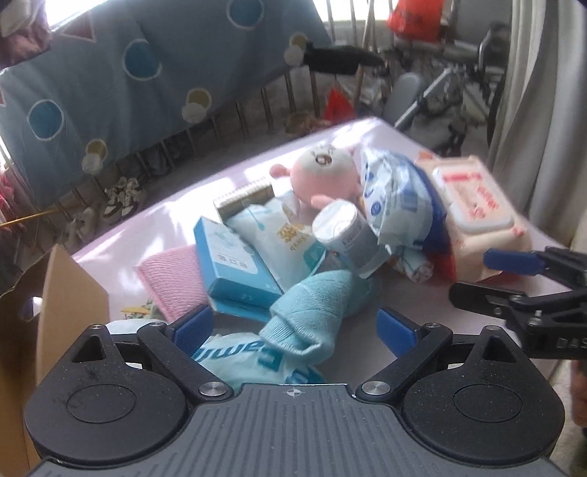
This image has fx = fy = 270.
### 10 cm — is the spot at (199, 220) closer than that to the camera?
no

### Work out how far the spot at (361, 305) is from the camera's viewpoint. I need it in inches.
10.0 in

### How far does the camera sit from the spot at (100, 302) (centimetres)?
30.1 cm

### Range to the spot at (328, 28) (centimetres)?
114.4 cm

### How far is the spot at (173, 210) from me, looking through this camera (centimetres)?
41.6 cm

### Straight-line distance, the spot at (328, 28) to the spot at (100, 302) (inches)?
61.6 in

